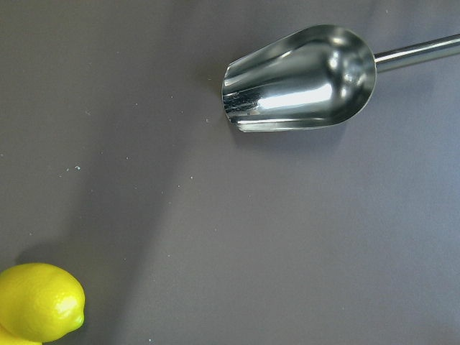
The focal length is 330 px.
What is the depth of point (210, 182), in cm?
35.5
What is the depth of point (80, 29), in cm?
34.4
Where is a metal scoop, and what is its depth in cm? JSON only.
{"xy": [298, 79], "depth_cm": 32.9}
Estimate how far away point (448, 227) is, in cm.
36.7
